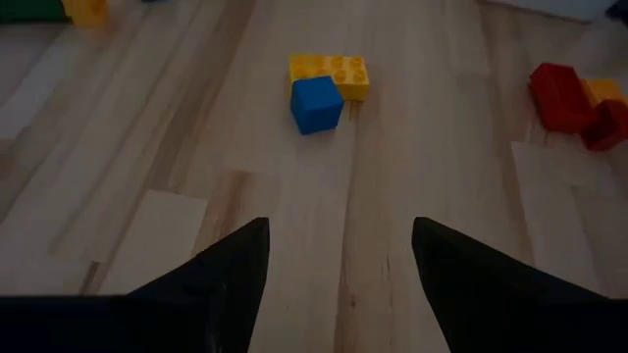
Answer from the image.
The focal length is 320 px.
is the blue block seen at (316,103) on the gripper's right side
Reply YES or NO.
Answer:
NO.
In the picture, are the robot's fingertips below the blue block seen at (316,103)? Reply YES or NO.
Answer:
YES.
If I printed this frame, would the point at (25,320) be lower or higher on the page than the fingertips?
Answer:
Lower.
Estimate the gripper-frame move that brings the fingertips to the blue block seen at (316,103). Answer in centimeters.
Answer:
1.1 to the left, 2.9 up, 13.5 forward
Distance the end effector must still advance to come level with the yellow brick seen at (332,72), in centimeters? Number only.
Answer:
17.5
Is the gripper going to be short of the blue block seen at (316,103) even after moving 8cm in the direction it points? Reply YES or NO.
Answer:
YES.
